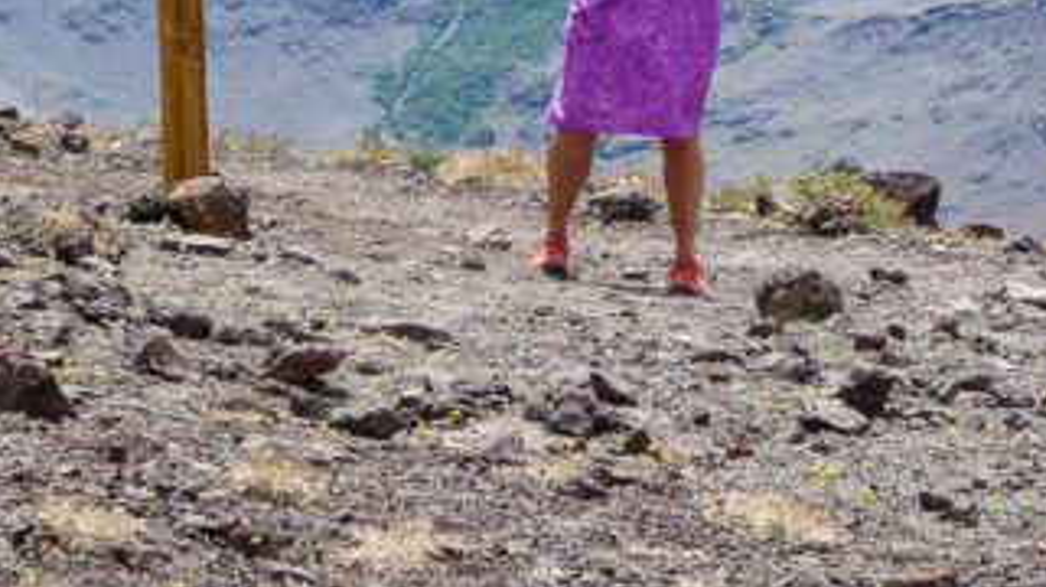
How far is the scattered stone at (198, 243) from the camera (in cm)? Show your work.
Endpoints: (159, 240), (235, 248)
Actual size ≈ 38.9 cm
Size in pixels = √((235 − 159)² + (248 − 240)²) = 76 px
Focal length ≈ 2320 px
Depth = focal length × actual size / size in pixels = 2320 × 38.9 / 76 = 1187.5 cm
